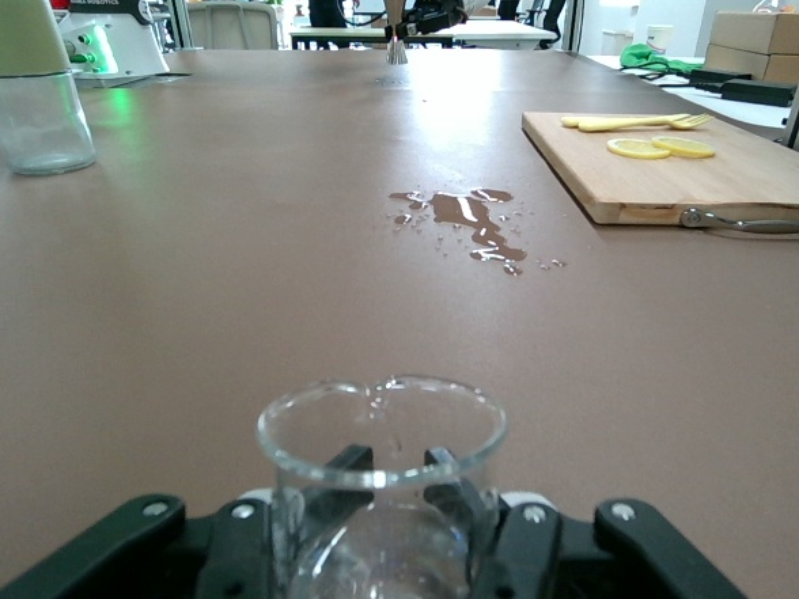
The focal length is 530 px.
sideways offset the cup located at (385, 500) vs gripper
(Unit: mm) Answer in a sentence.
The lateral move that lines the hand up with the cup located at (385, 500) is 4mm to the left.
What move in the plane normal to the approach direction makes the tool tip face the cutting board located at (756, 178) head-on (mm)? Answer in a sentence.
Getting the TCP in line with the cutting board takes 269mm to the right and 107mm up.
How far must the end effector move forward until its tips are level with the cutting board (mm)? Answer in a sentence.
The along-axis distance from the fingertips to the cutting board works out to 268mm.
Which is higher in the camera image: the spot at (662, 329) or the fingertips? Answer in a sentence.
The spot at (662, 329) is higher in the camera image.
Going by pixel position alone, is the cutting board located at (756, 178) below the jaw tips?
No.
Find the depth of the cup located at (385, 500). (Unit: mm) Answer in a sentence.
From the viewpoint of this photo, the cup located at (385, 500) is 149mm away.
